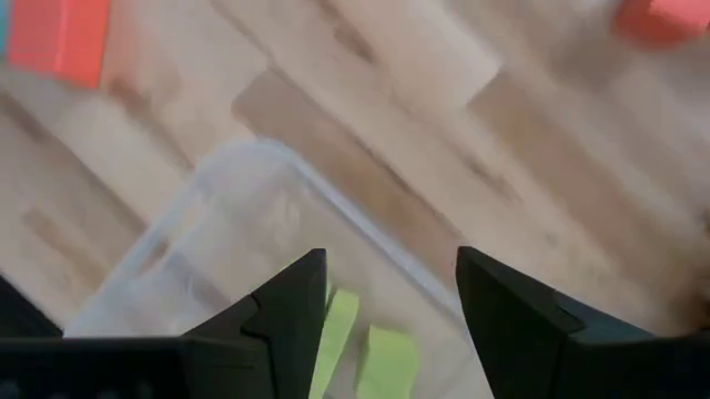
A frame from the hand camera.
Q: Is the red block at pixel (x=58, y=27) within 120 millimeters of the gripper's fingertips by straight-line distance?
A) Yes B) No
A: B) No
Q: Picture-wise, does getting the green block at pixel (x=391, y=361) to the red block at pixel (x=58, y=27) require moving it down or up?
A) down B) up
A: B) up
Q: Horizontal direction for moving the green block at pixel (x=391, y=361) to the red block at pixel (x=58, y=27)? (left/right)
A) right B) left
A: B) left
